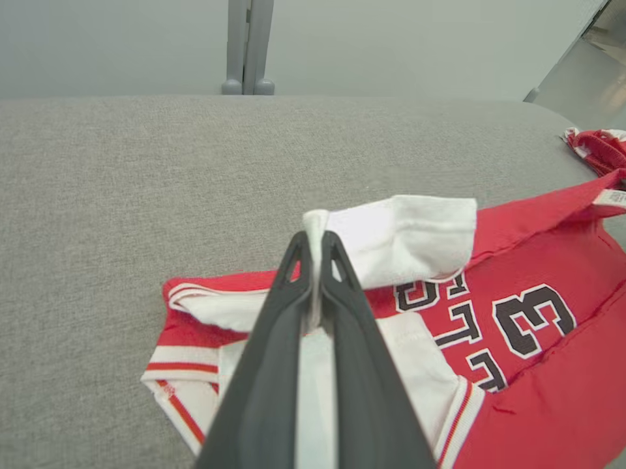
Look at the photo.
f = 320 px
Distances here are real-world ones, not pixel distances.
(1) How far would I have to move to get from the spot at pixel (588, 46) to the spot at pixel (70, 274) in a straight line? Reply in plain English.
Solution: It's about 4.462m.
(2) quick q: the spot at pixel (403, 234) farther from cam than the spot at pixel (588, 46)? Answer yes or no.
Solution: no
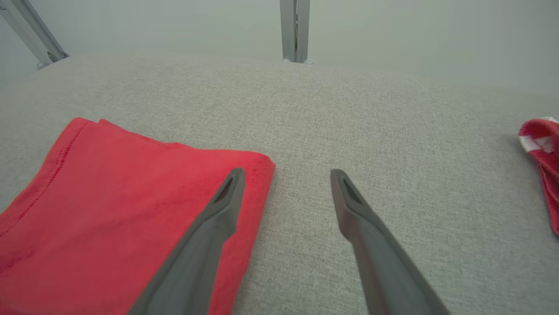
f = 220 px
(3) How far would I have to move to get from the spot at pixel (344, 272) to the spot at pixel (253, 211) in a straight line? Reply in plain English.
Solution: It's about 0.077m.
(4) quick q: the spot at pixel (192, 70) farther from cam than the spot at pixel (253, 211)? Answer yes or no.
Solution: yes
